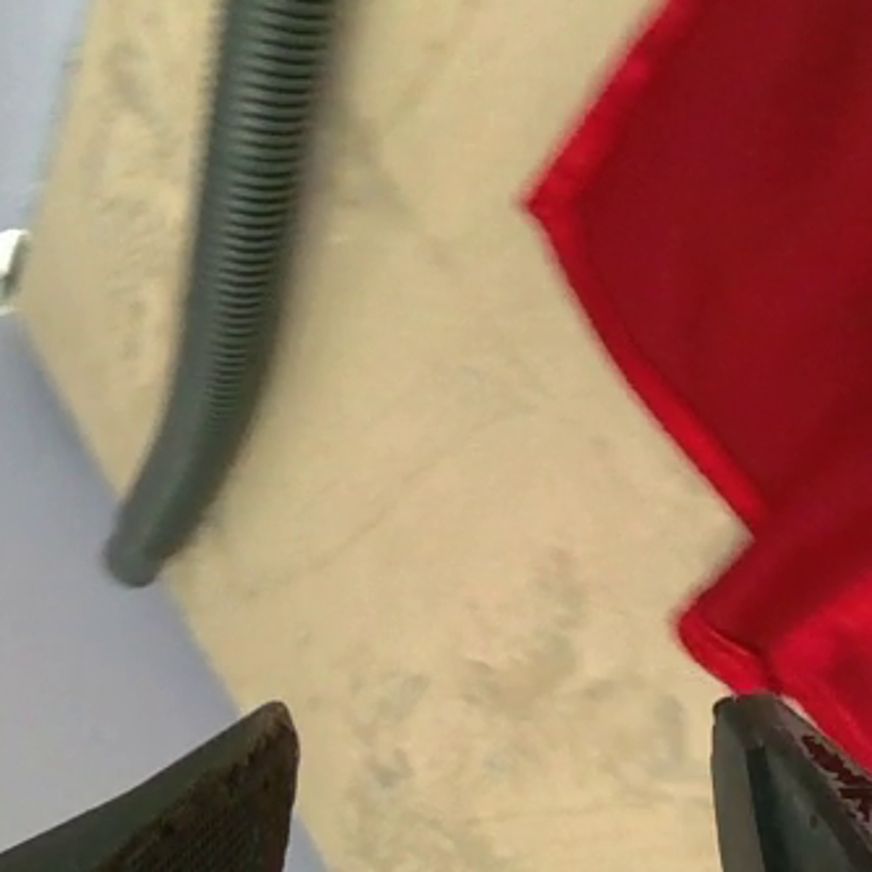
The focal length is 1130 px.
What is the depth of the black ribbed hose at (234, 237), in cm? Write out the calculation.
Physical span ≈ 2.3 cm
Opposite edges: (196, 229), (290, 249)
Apparent span = √((290 - 196)² + (249 - 229)²) = 96 px
Depth = focal length × physical span / apparent span = 1130 × 2.3 / 96 = 27.1 cm
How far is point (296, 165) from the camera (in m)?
0.268
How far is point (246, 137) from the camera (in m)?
0.259
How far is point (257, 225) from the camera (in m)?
0.273
